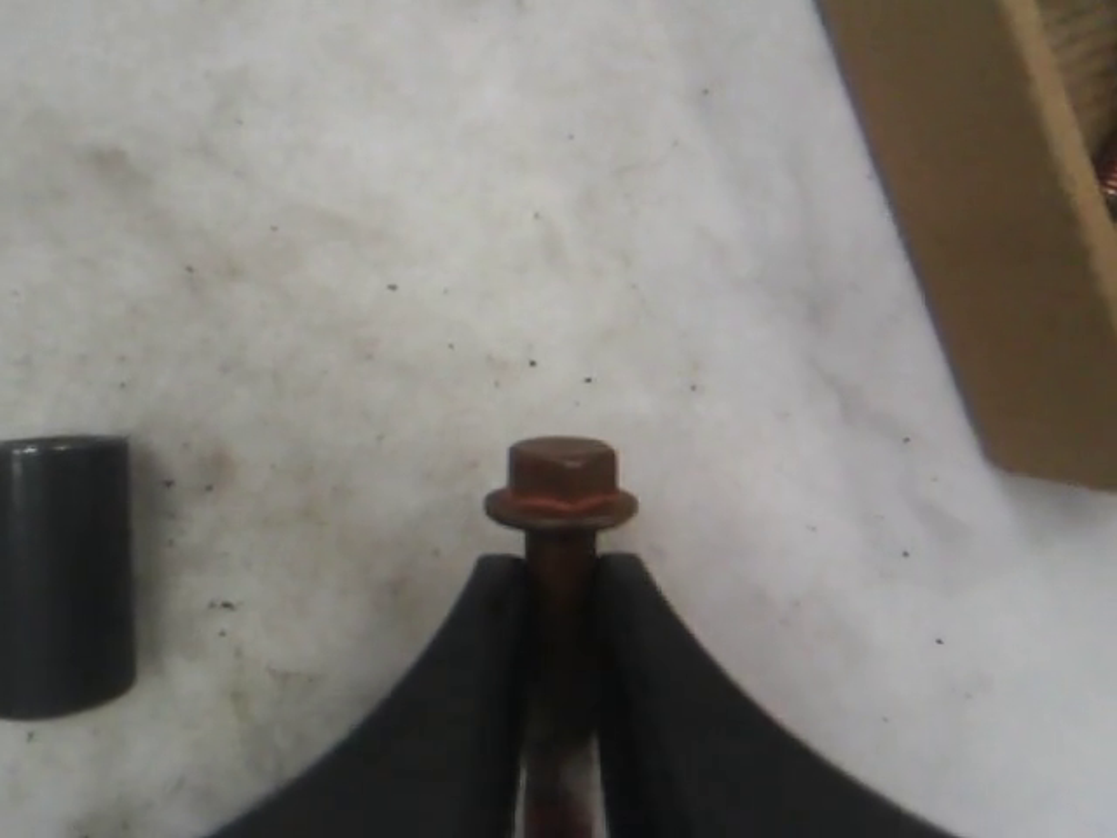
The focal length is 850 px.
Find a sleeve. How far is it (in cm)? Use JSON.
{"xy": [65, 573], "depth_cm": 10.8}
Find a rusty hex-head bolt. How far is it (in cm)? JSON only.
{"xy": [559, 494], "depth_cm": 10.7}
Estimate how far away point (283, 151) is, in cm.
12.9
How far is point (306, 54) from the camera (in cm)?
13.0
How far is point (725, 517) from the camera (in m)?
0.150
